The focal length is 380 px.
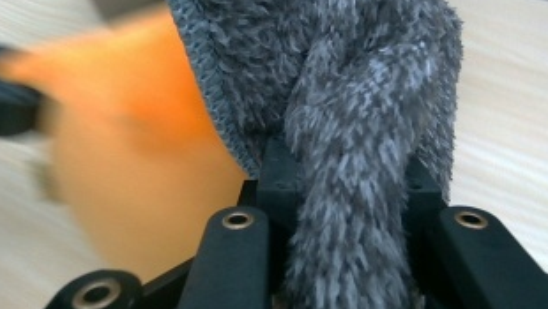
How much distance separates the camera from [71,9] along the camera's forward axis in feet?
1.22

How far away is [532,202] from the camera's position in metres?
0.23

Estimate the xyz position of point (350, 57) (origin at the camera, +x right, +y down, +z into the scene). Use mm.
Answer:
(18, -23, 87)

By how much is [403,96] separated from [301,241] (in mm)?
36

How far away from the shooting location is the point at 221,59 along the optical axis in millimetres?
90

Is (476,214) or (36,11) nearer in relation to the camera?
(476,214)

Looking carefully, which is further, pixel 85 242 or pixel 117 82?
pixel 85 242

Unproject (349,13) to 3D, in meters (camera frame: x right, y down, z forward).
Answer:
(0.017, -0.032, 0.084)

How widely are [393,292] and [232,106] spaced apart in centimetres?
5.6

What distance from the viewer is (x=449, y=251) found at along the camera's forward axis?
0.211 ft

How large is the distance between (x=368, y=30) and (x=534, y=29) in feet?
1.14

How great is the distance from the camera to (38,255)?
22.9 centimetres

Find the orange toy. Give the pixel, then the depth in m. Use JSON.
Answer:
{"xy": [138, 135], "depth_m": 0.122}

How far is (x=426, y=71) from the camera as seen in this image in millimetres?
79

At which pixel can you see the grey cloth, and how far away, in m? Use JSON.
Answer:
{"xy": [342, 71], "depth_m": 0.086}

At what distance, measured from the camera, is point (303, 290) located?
6.9 cm

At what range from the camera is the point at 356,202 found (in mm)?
71

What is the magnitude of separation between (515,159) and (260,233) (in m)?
0.25

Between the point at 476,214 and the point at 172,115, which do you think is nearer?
the point at 476,214
